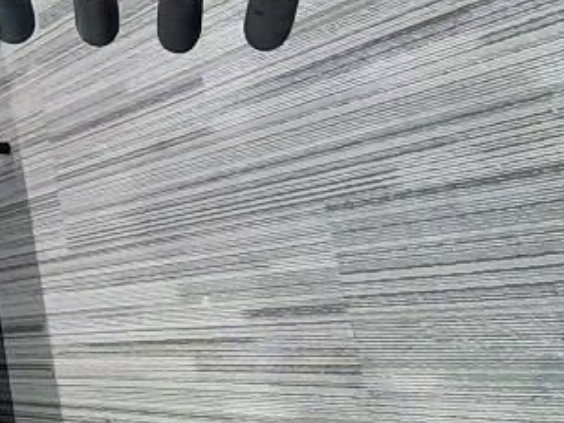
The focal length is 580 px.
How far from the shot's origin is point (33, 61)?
0.982 metres

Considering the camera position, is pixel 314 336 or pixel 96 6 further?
pixel 314 336

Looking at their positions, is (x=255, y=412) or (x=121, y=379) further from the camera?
(x=121, y=379)

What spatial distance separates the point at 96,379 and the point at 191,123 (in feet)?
1.596

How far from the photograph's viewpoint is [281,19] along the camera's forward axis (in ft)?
0.552

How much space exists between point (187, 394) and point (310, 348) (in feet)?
0.738

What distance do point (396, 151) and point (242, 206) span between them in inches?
8.21

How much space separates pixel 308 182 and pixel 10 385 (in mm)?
795

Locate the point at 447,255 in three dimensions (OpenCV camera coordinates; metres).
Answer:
(0.165, 0.044, 0.672)

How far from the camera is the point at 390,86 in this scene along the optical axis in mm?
674

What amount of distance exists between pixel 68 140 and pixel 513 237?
26.52 inches

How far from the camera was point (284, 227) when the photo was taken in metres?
0.757

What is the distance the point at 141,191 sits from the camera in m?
0.870

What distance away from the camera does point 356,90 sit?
693 mm

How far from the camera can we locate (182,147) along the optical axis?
0.820m

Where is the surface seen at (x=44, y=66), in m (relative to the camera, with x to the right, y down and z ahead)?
(-0.421, -0.262, 0.966)

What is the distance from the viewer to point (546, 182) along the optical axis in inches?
24.55

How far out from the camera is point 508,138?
2.074ft

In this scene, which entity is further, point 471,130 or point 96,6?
point 471,130

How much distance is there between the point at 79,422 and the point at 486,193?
2.534ft

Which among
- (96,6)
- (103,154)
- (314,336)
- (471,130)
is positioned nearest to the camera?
(96,6)

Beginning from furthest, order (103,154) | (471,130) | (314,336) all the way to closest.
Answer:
(103,154) → (314,336) → (471,130)

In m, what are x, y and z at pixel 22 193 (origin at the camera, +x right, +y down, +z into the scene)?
(-0.491, -0.032, 1.031)
